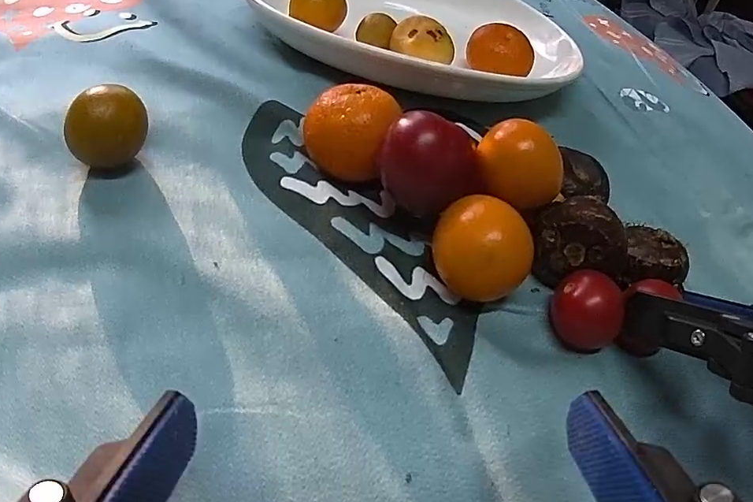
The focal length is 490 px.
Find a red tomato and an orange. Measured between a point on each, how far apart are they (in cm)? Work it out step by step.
Red tomato: at (587, 304), depth ≈ 16.7 cm
Orange: at (482, 240), depth ≈ 16.5 cm
Offset across the image ≈ 4.7 cm
Depth offset = 16.7 - 16.5 = 0.2 cm
Distance = √(offset across the image² + depth offset²) = √(4.7² + 0.2²) = 4.7 cm
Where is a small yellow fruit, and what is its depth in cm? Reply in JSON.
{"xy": [421, 38], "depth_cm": 25.4}
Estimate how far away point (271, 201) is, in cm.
19.8
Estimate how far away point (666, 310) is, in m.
0.157
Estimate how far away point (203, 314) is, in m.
0.155
